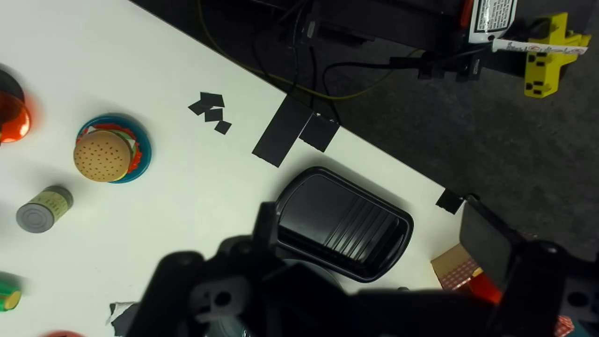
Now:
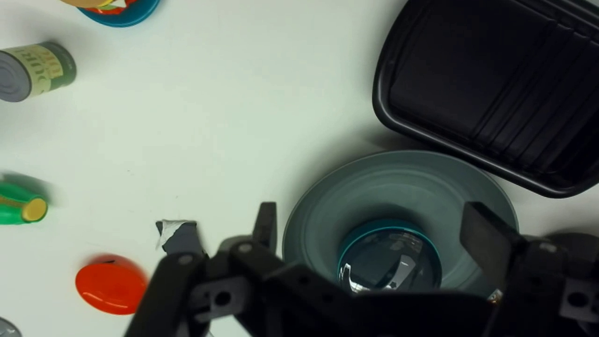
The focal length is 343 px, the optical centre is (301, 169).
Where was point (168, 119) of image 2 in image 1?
[135, 234]
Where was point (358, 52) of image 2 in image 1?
[261, 202]
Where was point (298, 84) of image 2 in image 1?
[224, 217]
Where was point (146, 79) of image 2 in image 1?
[124, 211]
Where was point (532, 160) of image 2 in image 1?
[354, 260]
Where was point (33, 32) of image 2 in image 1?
[45, 180]
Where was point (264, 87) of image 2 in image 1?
[203, 217]
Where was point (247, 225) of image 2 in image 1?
hidden
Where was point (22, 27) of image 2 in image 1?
[38, 176]
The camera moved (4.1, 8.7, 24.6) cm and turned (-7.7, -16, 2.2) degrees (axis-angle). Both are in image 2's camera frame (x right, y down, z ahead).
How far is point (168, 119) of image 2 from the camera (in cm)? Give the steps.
Match in image 1: (135, 234)
Lens distortion: small
With the camera's turn undone = (135, 234) rotated by (7.7, 16, -2.2) degrees = (245, 187)
Shift in x = 245 − 168 = 77 px
Pixels from centre = 245 − 301 = -56 px
Depth = (focal length × move right − pixels from centre × move ahead) / shift = (343 × 4.1 − (-56) × 24.6) / 77 = (1406.3 − (-1377.6)) / 77 = 2783.9 / 77 = 36.2 cm
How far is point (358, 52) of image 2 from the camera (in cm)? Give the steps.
Match in image 1: (261, 202)
Lens distortion: small
With the camera's turn undone = (261, 202) rotated by (7.7, 16, -2.2) degrees = (358, 155)
Shift in y = 155 − 52 = 103 px
Pixels from centre = 155 − 169 = -14 px
Depth = (focal length × move down − pixels from centre × move ahead) / shift = (343 × 8.7 − (-14) × 24.6) / 103 = (2984.1 − (-344.4)) / 103 = 3328.5 / 103 = 32.3 cm
